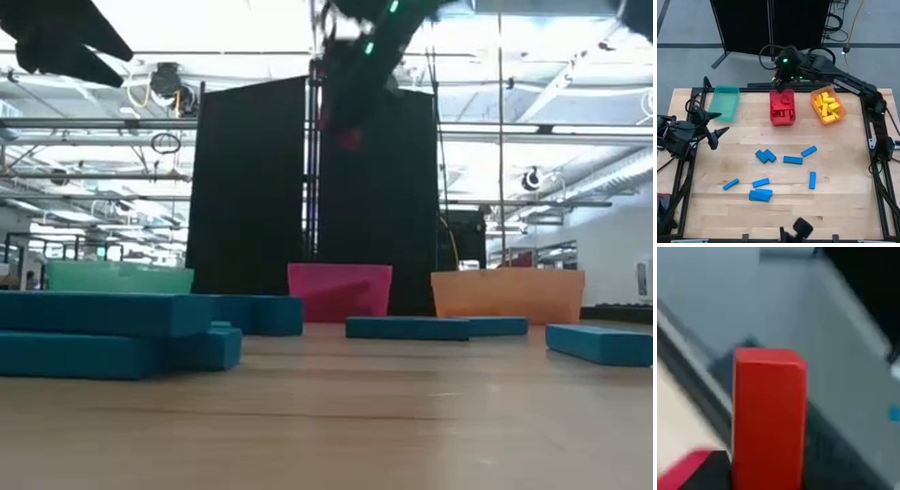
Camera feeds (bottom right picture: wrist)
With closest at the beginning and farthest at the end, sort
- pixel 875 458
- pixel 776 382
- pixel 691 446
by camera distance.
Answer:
pixel 776 382 → pixel 691 446 → pixel 875 458

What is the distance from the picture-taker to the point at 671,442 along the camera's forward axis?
1.191 feet

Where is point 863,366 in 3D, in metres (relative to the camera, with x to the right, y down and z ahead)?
(0.310, -0.006, 1.538)

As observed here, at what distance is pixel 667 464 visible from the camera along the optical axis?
352 mm

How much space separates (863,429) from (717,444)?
110.0 cm

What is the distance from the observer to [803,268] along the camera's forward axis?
1.71 meters

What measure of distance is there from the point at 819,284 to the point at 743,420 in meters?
1.65

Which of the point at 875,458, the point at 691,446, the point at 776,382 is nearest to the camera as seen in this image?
the point at 776,382

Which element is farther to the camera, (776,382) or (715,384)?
(715,384)

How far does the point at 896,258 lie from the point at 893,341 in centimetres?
30.4

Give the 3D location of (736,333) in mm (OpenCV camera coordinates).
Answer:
(-159, -126, 1475)

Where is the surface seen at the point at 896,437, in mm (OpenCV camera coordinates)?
(403, 241, 1421)

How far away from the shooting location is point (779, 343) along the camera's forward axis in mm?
1500

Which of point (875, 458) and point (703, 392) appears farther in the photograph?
point (875, 458)

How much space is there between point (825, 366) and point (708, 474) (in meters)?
1.43

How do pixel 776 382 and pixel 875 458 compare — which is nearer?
pixel 776 382

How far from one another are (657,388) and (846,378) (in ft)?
3.82

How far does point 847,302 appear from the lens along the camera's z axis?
167.2 centimetres

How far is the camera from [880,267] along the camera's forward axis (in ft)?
4.78

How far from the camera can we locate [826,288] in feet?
5.52

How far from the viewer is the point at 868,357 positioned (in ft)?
5.13

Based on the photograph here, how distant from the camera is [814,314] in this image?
1.60 metres

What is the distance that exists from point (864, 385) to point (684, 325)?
69.2 cm
